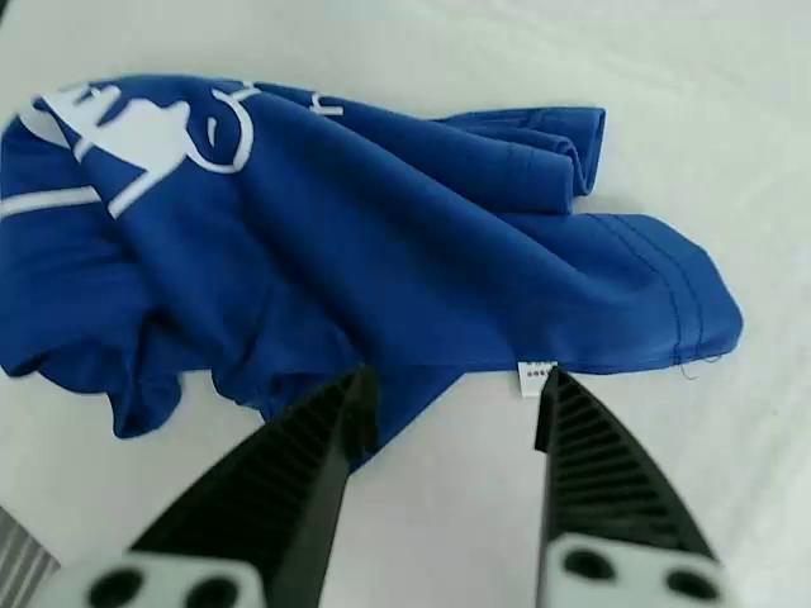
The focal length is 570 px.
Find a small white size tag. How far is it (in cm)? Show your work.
Pixel: (534, 373)
Edge pixels: (537, 362), (537, 395)
Span in pixels = 395 - 362 = 33 px
Physical span: about 1.2 cm
Distance from the camera = focal length * physical span / span in pixels = 570 * 1.2 / 33 = 20.7 cm
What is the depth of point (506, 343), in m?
0.186
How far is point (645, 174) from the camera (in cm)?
19.5
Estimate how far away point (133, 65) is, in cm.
27.2
